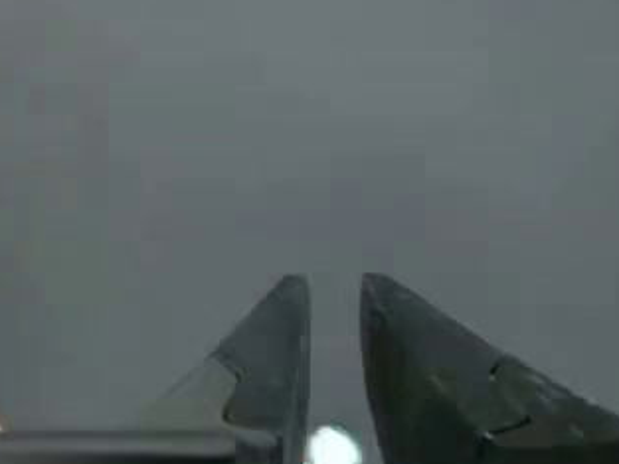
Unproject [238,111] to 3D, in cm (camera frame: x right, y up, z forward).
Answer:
(-3.5, 5.9, 30.7)

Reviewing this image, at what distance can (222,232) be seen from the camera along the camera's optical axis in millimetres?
316

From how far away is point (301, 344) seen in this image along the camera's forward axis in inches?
3.11

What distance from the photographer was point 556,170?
28.9cm

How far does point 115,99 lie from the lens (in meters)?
0.315

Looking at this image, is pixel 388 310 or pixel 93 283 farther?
pixel 93 283

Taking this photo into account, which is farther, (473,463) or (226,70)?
(226,70)

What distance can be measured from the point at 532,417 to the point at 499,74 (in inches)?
9.85

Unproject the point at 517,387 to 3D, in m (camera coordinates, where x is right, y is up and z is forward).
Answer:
(0.021, -0.016, 0.068)

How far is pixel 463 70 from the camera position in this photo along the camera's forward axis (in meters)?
0.289

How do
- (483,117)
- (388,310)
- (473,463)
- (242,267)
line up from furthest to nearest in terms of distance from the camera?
(242,267) → (483,117) → (388,310) → (473,463)

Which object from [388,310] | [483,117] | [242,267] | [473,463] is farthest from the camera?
[242,267]

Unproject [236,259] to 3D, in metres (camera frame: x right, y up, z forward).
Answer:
(-0.037, -0.013, 0.317)

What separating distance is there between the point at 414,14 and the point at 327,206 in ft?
0.318

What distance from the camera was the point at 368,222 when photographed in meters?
0.305

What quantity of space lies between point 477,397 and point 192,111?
0.266 metres

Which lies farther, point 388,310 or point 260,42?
point 260,42

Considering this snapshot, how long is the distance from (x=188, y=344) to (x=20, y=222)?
11.1 cm

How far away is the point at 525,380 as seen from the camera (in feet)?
0.232

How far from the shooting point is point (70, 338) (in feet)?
1.099

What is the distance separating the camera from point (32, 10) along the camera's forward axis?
0.315 meters

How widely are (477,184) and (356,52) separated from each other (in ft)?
0.270
